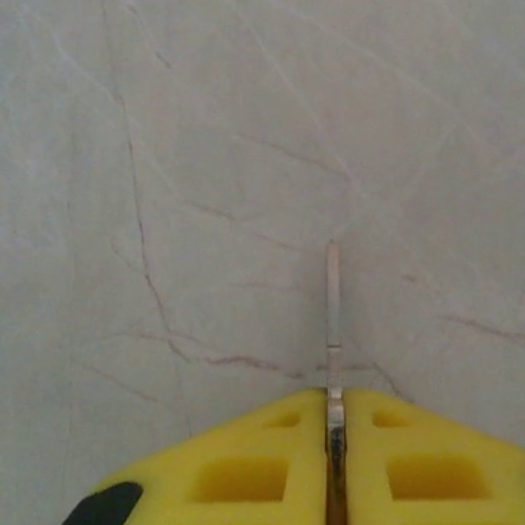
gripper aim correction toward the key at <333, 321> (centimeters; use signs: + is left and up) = [0, 1]
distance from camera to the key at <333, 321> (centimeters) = 10
